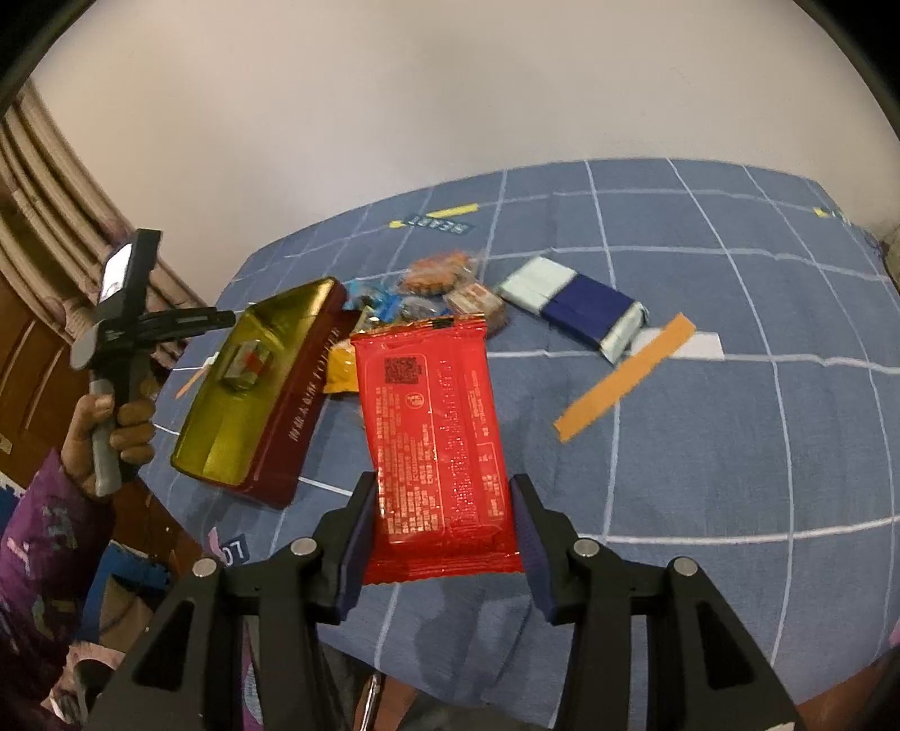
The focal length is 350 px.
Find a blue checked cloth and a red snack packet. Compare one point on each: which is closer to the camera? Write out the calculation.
Blue checked cloth: pixel (707, 475), depth ≈ 15.3 cm
Red snack packet: pixel (445, 511), depth ≈ 11.2 cm
Compare the depths: 11.2 < 15.3
Closer to the camera: red snack packet
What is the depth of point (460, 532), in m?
0.11
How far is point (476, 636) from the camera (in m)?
0.16
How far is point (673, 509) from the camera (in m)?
0.15
